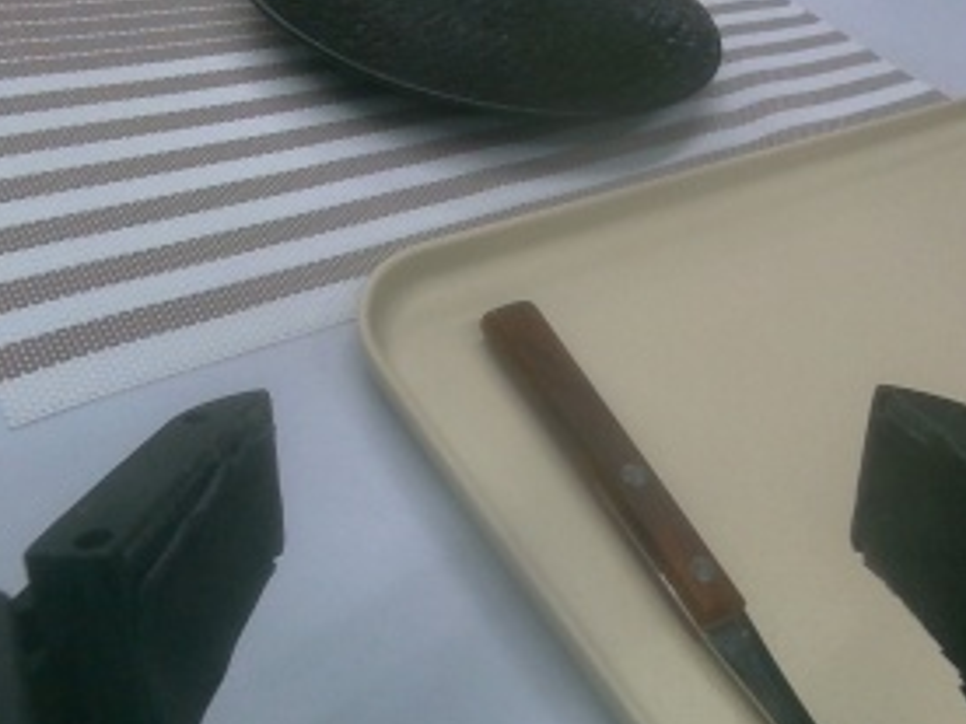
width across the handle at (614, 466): 15 millimeters.
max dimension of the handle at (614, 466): 98 millimeters.
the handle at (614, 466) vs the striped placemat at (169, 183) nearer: The handle.
